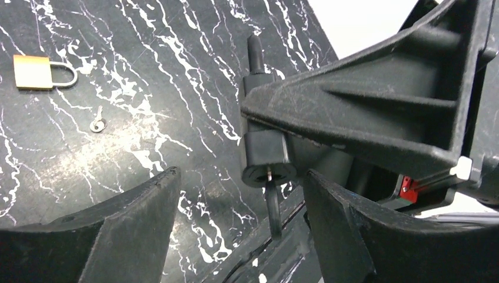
Input: Check whether the brass padlock sits less than 700 millimeters away from the jaw tips. Yes or no?
Output: Yes
